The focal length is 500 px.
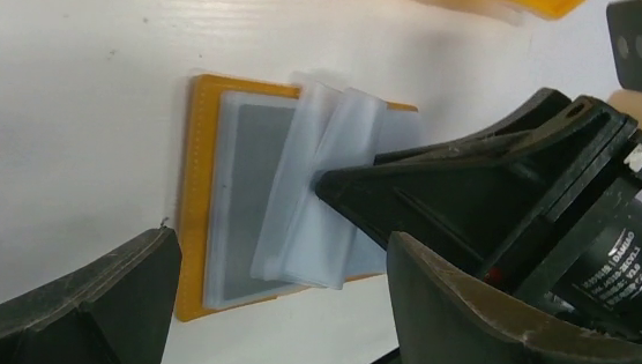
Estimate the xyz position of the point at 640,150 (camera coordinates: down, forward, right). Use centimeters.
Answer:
(-1.2, 19.2, 11.9)

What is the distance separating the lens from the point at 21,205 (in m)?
0.160

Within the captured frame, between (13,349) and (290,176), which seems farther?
(290,176)

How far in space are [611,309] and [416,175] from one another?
9.9cm

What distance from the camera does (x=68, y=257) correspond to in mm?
174

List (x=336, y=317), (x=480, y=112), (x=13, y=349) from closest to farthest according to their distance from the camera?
1. (x=13, y=349)
2. (x=336, y=317)
3. (x=480, y=112)

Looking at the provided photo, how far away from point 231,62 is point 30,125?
3.27 inches

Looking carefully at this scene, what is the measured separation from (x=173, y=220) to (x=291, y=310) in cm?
9.3

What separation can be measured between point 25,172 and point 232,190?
0.258 feet

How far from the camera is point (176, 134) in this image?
0.197 meters

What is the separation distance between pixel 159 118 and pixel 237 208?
50 millimetres

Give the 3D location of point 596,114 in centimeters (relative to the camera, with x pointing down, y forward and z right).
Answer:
(-2.5, 19.3, 10.3)

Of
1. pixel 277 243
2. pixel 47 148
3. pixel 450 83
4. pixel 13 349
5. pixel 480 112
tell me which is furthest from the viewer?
pixel 480 112

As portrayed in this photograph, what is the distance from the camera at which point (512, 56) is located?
1.285 feet

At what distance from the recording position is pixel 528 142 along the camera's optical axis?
209 millimetres

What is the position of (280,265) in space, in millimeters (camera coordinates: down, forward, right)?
(39, 236, -20)

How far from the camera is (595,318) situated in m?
0.222

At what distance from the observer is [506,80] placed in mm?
391

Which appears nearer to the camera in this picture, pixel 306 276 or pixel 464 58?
pixel 306 276

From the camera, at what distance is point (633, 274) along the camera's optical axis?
0.686 feet

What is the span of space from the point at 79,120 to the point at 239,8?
0.081 metres

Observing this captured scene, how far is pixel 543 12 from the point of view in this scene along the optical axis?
13.54 inches
